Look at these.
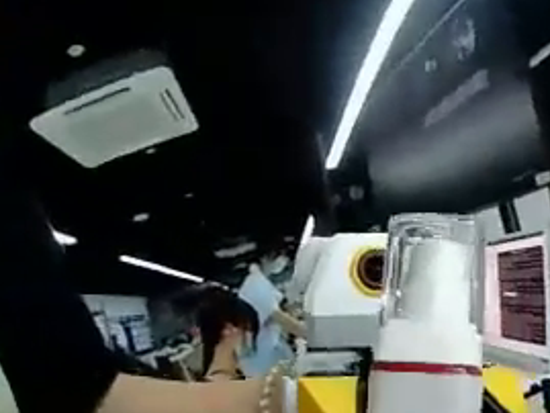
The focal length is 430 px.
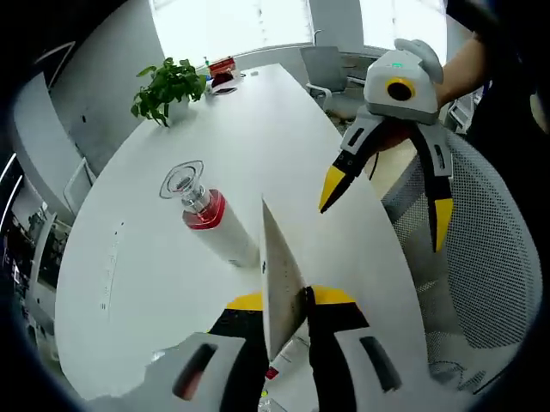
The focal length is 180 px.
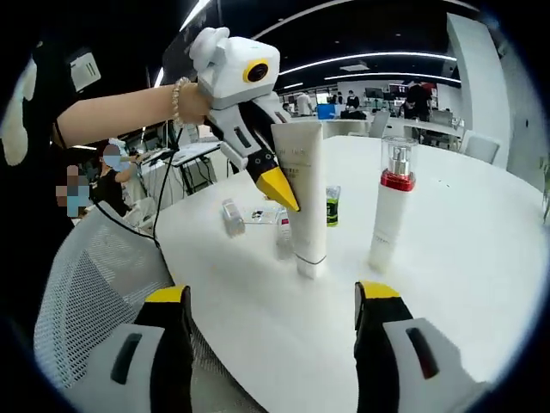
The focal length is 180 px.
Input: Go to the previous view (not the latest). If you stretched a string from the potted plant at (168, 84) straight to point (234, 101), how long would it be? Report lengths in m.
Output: about 0.3m
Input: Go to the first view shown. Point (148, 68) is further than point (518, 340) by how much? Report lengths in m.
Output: about 1.8m
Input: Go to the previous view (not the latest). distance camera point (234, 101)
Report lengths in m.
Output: about 0.7m
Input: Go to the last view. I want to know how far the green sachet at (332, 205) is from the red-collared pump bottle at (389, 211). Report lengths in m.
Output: about 0.2m
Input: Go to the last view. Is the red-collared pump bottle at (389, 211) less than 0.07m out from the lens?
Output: nope
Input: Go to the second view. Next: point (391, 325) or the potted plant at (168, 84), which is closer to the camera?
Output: point (391, 325)
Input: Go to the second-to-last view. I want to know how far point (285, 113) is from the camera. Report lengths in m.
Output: about 0.5m
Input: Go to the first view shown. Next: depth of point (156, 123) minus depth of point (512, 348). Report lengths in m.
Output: about 2.3m
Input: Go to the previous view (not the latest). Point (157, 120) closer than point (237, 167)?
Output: nope
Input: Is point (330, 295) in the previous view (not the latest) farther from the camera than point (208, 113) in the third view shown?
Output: nope
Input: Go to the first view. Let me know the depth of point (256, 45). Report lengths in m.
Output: about 2.8m
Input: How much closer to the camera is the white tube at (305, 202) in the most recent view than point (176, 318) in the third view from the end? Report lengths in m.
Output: 5.2m
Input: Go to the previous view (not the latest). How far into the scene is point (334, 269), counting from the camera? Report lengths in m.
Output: about 0.2m
